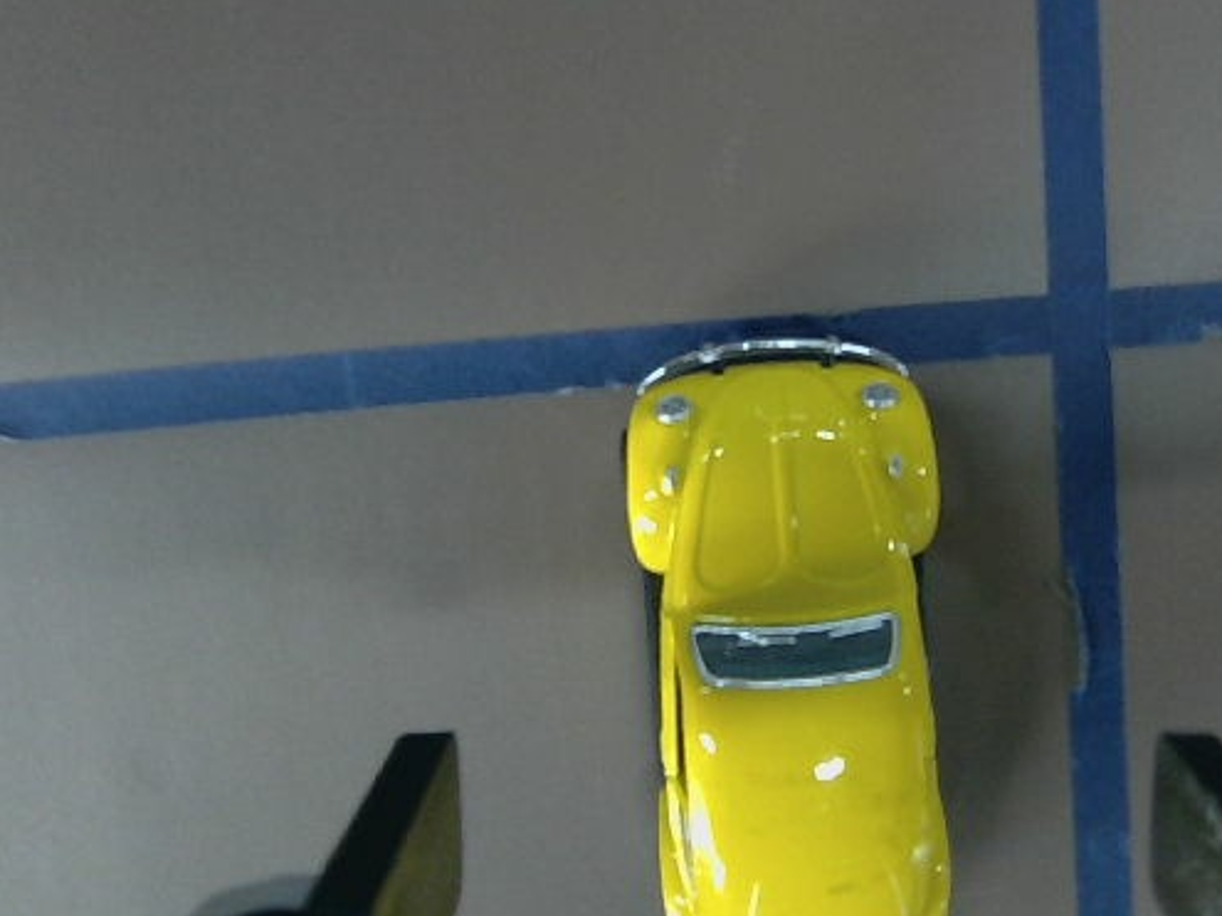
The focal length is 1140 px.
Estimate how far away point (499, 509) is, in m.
0.20
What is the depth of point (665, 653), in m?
0.17
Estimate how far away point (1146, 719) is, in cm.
20.0
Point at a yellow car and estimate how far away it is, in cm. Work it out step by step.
Pixel: (791, 692)
Opposite edges: (660, 645), (924, 637)
Size in pixels = sqrt((924 - 660)**2 + (645 - 637)**2) = 264 px
Physical size ~ 3.9 cm
Depth = focal length * physical size / size in pixels = 1140 * 3.9 / 264 = 16.8 cm
